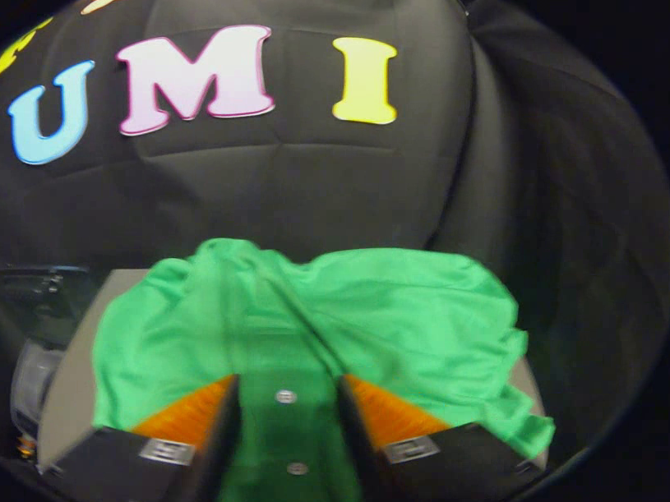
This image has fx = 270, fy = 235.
> Give me the depth of point (193, 218). A rough figure will do.
Around 593 millimetres.
> Can you tell me which is farther away, point (297, 117) or point (428, 172)?
Farther: point (428, 172)
> Please tell me the depth of point (506, 257) as seen from the camera. A rough figure will do.
Close to 640 millimetres.
> What's the range from the camera to point (272, 223)? A rough figure will do.
663 millimetres or so.
> Say the depth of point (321, 78). A rough figure will do.
Approximately 482 millimetres.
> Find the distance between point (317, 200) and the camera. A rough figure will do.
Somewhere near 660 millimetres.
